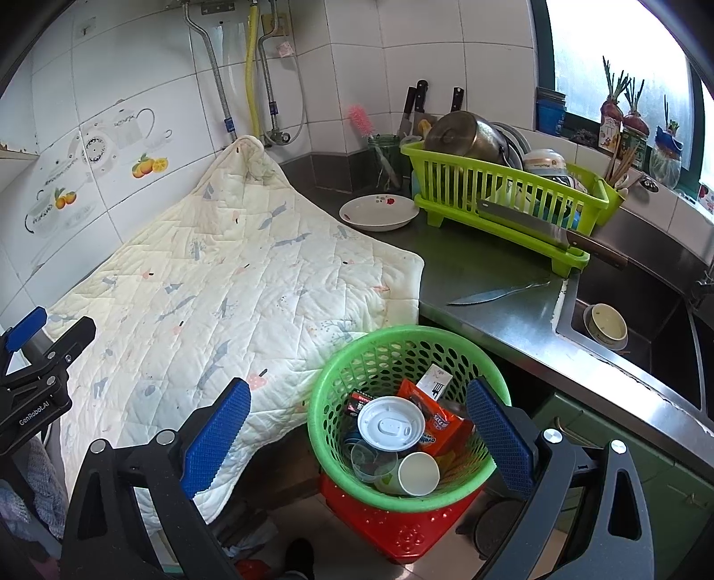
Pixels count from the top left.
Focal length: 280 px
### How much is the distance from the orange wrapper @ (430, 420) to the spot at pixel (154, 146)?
82.3 centimeters

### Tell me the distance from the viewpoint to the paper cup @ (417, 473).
32.7 centimeters

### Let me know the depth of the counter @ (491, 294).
41.2 centimeters

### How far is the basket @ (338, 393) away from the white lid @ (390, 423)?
9.1 centimeters

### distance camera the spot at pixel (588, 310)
51.4 centimeters

